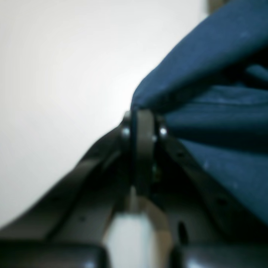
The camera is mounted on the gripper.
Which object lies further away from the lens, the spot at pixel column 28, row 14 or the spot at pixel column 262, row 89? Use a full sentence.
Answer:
Between the spot at pixel column 28, row 14 and the spot at pixel column 262, row 89, the greater distance from the camera belongs to the spot at pixel column 28, row 14.
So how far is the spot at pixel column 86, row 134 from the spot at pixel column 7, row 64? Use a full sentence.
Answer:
The direct distance between the spot at pixel column 86, row 134 and the spot at pixel column 7, row 64 works out to 91mm.
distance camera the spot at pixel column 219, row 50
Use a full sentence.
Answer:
The spot at pixel column 219, row 50 sits 128mm from the camera.
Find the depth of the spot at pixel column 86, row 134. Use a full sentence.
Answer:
The camera's distance to the spot at pixel column 86, row 134 comes out to 137mm.
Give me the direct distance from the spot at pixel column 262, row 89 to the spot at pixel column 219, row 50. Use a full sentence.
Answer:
The segment joining the spot at pixel column 262, row 89 and the spot at pixel column 219, row 50 has a length of 44mm.
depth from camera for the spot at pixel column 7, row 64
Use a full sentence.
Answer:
The spot at pixel column 7, row 64 appears at a camera distance of 162mm.
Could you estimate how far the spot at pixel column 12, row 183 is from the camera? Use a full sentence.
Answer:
Looking through the camera, the spot at pixel column 12, row 183 is about 127mm away.
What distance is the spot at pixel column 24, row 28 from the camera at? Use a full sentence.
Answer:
From where the picture was taken, the spot at pixel column 24, row 28 is about 177mm away.
